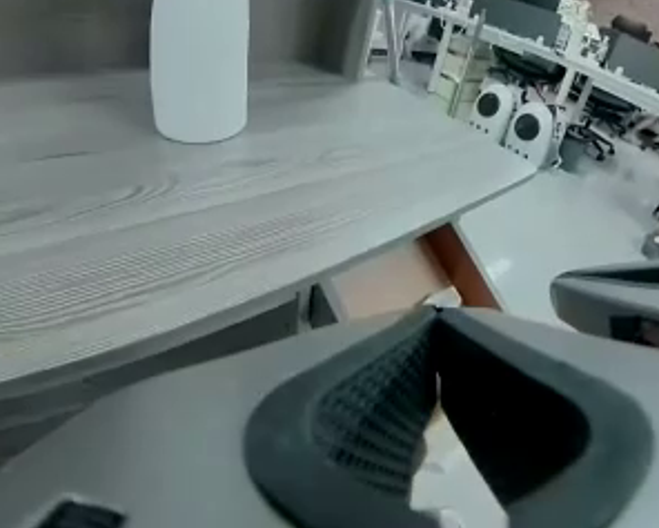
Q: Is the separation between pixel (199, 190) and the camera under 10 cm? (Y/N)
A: N
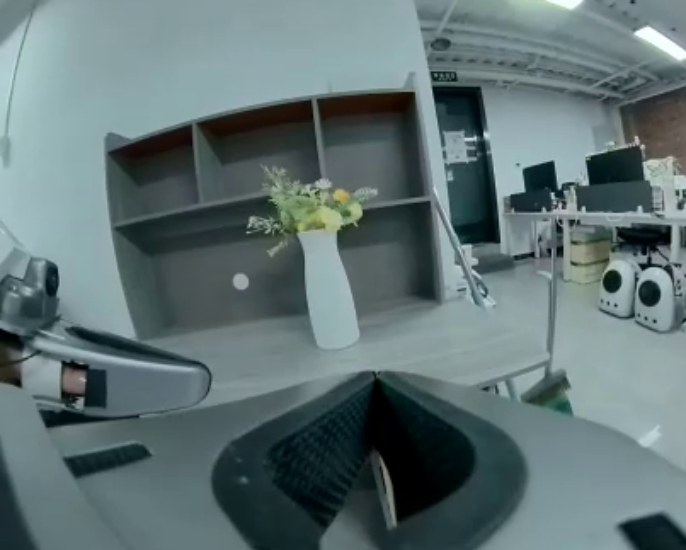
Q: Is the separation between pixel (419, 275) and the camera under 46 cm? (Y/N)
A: N
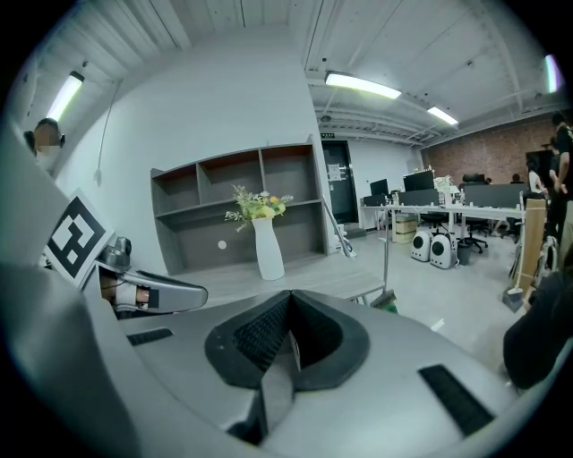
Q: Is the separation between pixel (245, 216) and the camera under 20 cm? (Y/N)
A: N
